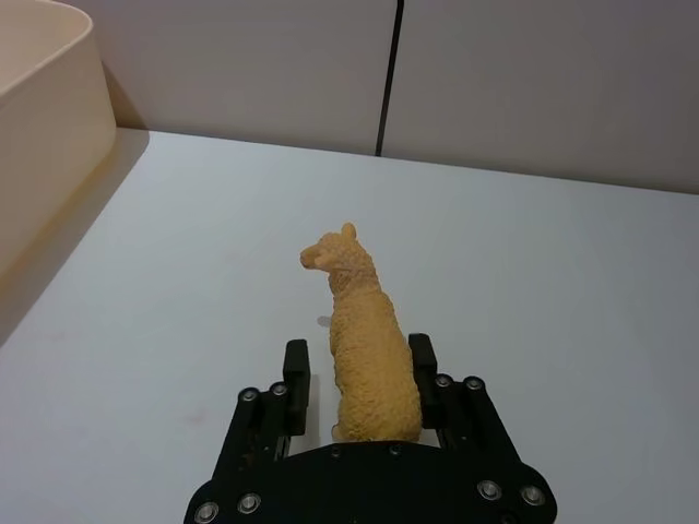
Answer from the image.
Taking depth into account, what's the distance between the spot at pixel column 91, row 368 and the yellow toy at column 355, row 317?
Approx. 0.123 m
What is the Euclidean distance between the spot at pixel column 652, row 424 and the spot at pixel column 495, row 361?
Approx. 0.071 m
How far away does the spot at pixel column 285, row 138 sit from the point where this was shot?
Approx. 0.332 m
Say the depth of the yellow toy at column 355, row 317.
Approx. 0.159 m
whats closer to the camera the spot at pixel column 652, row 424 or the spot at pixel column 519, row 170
The spot at pixel column 652, row 424
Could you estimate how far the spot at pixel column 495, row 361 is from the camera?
Approx. 0.208 m
